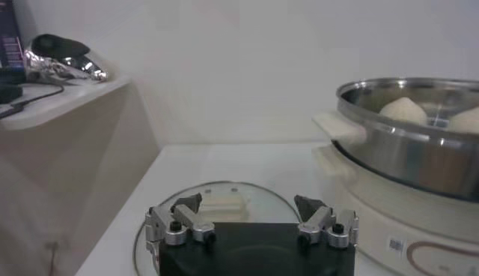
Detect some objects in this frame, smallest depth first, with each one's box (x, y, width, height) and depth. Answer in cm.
shiny silver black object: [335, 78, 144, 124], 25.3 cm
white electric cooker: [313, 78, 166, 198], 27.2 cm
glass pot lid: [132, 181, 168, 95], 39.9 cm
black cable: [0, 82, 64, 37], 39.9 cm
white steamed bun: [379, 97, 48, 28], 40.7 cm
shiny silver black object: [24, 34, 85, 52], 58.4 cm

